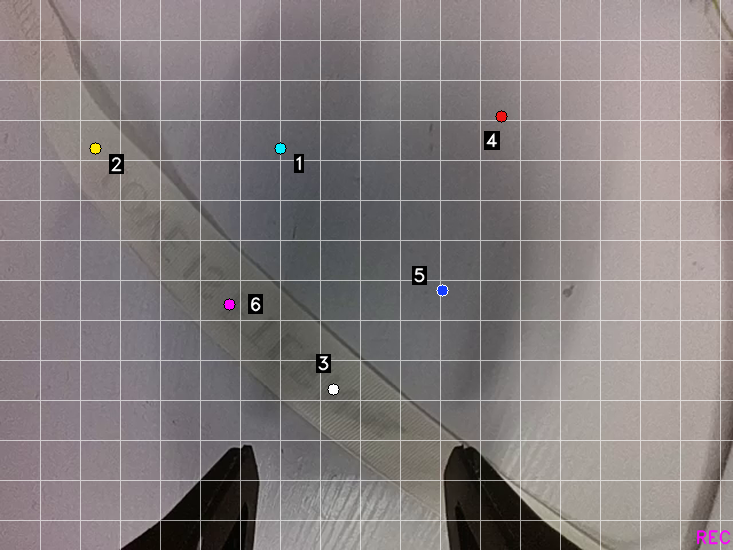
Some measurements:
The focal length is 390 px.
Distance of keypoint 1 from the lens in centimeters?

10.2 cm

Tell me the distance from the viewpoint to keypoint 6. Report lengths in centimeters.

10.4 cm

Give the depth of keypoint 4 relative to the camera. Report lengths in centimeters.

10.3 cm

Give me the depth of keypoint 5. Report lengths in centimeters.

10.5 cm

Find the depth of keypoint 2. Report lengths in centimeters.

10.1 cm

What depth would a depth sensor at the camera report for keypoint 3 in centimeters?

10.5 cm

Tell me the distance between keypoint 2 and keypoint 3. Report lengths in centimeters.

10.5 cm

